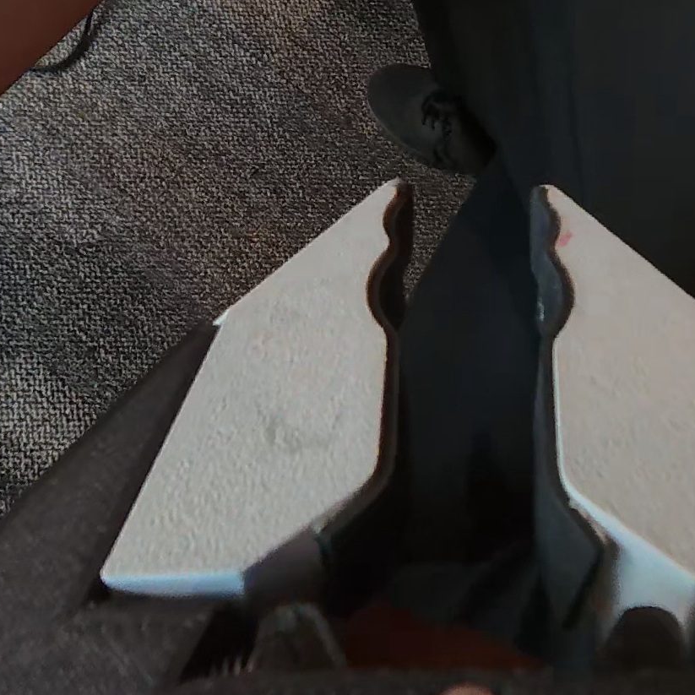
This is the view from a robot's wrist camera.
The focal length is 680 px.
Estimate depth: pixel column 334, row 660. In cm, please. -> 6.3 cm
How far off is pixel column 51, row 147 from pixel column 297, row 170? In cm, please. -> 30.0 cm
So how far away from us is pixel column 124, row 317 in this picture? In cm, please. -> 83.4 cm
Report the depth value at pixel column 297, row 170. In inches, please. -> 32.6 in
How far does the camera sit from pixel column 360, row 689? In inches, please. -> 2.2 in
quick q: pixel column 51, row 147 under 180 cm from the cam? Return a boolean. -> true
